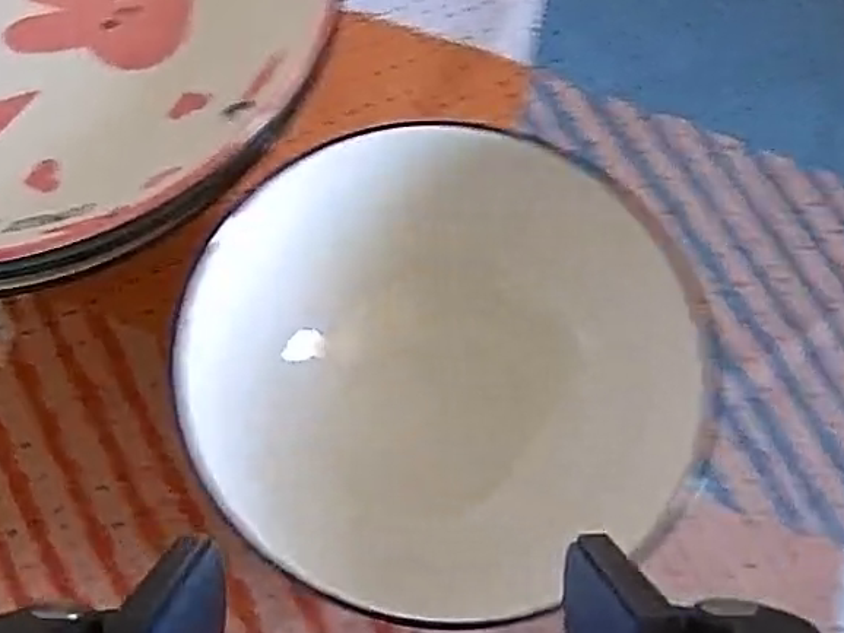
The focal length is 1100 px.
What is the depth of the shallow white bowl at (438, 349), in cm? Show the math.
True span ~ 11.6 cm
Edges: (227, 515), (653, 231)
Span in the image = sqrt((653 - 227)**2 + (515 - 231)**2) = 512 px
Distance from the camera = focal length * true span / span in the image = 1100 * 11.6 / 512 = 24.9 cm
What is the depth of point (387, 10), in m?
0.345
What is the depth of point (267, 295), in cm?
25.2
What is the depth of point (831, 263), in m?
0.320
